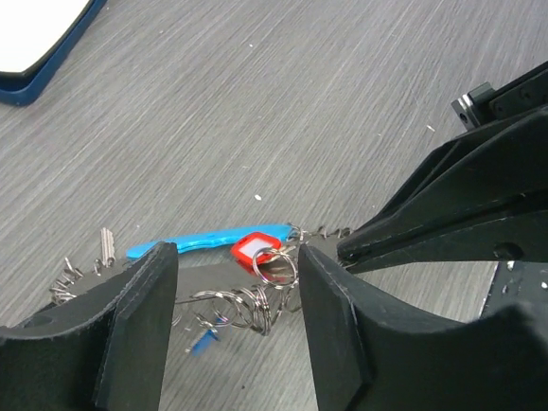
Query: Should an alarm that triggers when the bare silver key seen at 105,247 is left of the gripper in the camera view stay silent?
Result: no
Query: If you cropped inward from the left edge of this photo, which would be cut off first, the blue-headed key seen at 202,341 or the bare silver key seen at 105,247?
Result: the bare silver key
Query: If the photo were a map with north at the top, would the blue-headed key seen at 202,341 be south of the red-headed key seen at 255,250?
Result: yes
